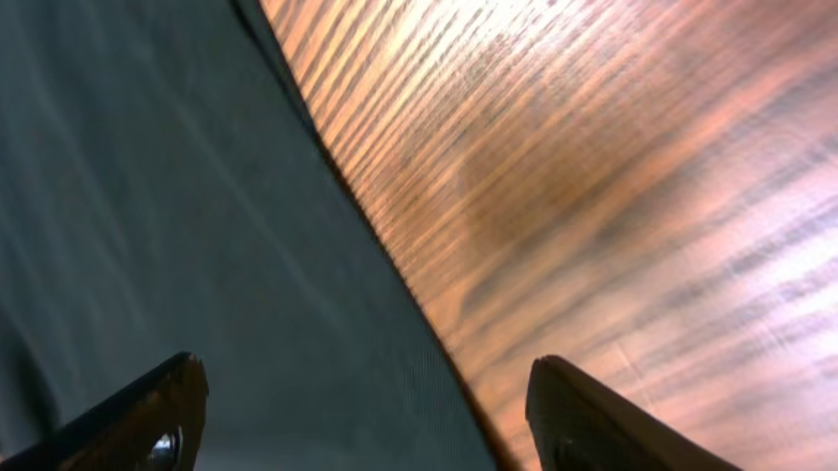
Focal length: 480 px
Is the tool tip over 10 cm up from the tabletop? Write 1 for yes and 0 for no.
0
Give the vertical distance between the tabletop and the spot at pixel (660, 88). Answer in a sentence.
Relative to the tabletop, the height of the spot at pixel (660, 88) is 0.0 cm.
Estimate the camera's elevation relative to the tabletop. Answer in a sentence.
The camera is 11.4 cm above the tabletop.
